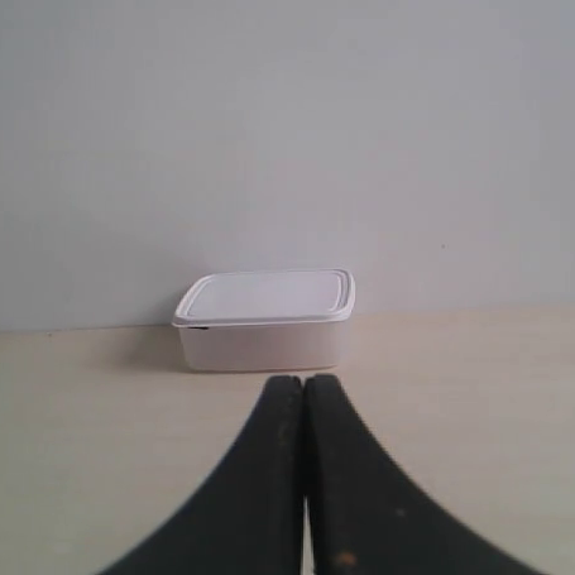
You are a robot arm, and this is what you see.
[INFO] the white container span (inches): 6.7
